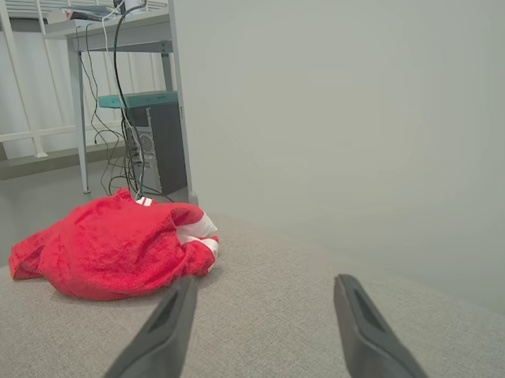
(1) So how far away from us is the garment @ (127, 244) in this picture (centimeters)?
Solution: 34.3 cm
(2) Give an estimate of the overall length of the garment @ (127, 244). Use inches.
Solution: 9.8 in
